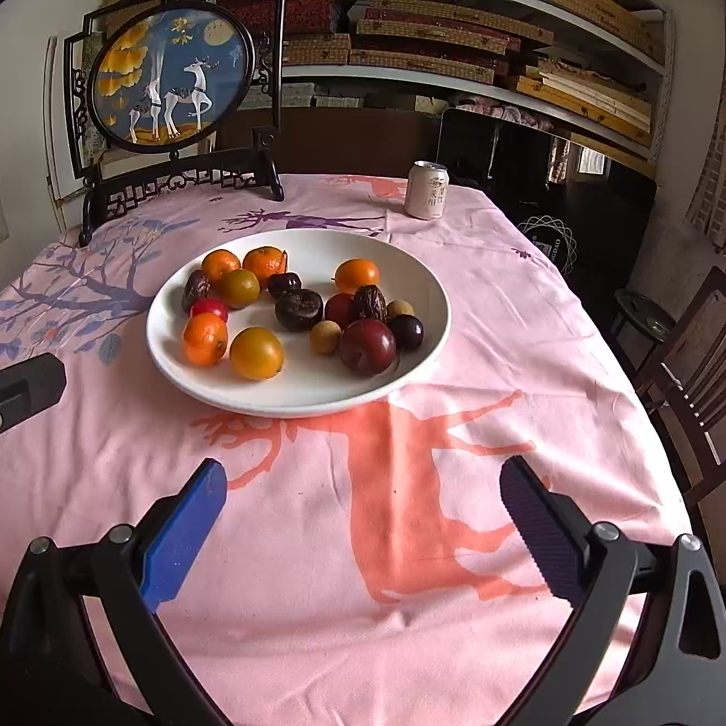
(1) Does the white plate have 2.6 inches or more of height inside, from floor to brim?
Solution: No.
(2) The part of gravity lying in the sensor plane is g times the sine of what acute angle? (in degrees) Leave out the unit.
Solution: 45
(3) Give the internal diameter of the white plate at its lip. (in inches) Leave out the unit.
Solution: 9.4
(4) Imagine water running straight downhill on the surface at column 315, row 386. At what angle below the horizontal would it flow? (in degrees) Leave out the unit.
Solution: 3
